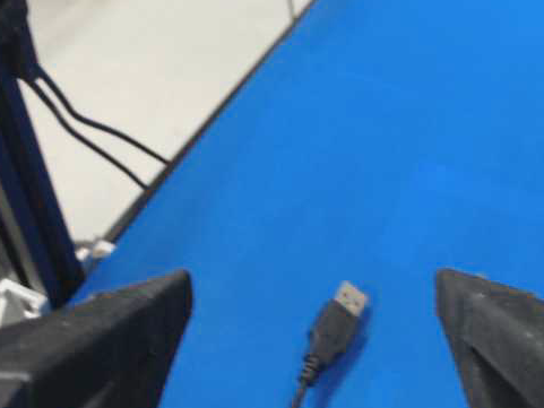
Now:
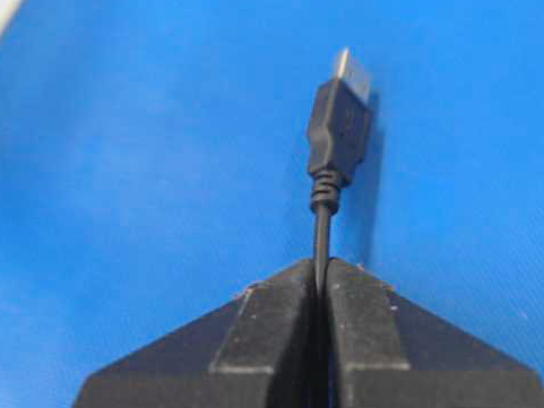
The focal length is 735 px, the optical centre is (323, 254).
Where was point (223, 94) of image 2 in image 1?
[259, 294]
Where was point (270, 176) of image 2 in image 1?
[281, 357]
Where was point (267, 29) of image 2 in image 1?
[296, 254]
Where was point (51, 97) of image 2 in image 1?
[145, 278]
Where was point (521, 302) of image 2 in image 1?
out of view
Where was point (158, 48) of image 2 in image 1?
[222, 255]
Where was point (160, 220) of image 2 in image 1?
[203, 375]
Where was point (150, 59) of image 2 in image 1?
[215, 262]
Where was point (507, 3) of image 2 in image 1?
[461, 262]
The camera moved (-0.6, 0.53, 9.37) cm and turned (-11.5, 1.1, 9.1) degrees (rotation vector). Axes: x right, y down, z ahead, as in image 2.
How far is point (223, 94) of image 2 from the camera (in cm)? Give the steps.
Match in image 1: (259, 294)
Lens distortion: small
Without the rotation = (259, 294) rotated by (11.5, -1.1, -9.1) degrees = (240, 157)
Parallax in y = 157 - 94 = 63 px
Pixels from centre = 157 - 254 = -97 px
Depth = (focal length * move down - pixels from centre * move ahead) / parallax = (735 * 0.53 - (-97) * 9.37) / 63 = (389.55 - (-908.89)) / 63 = 1298.44 / 63 = 20.6 cm
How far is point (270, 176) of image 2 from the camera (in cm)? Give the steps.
Match in image 1: (281, 357)
Lens distortion: small
Without the rotation = (281, 357) rotated by (11.5, -1.1, -9.1) degrees = (272, 216)
Parallax in y = 216 - 176 = 40 px
Pixels from centre = 216 - 254 = -38 px
Depth = (focal length * move down - pixels from centre * move ahead) / parallax = (735 * 0.53 - (-38) * 9.37) / 40 = (389.55 - (-356.06)) / 40 = 745.61 / 40 = 18.6 cm
